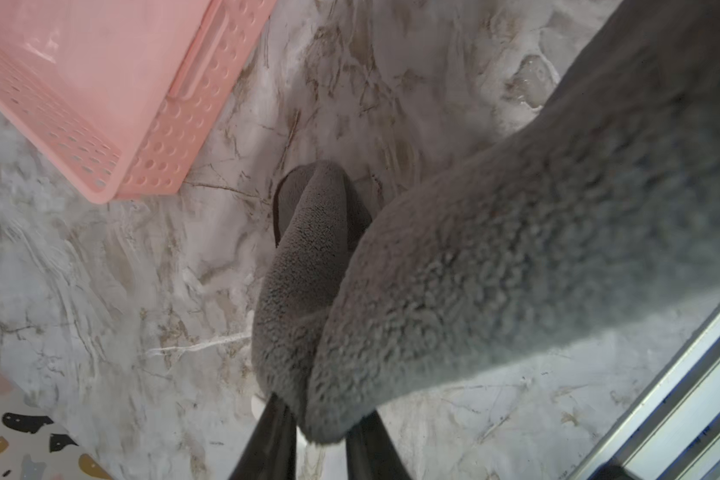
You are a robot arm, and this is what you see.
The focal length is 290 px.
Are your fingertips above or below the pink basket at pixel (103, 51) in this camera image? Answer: below
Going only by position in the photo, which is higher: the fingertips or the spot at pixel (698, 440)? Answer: the fingertips
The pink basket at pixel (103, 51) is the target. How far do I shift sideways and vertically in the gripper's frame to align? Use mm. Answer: 220 to the left and 107 up
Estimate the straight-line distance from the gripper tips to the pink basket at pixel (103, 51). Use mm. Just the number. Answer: 368
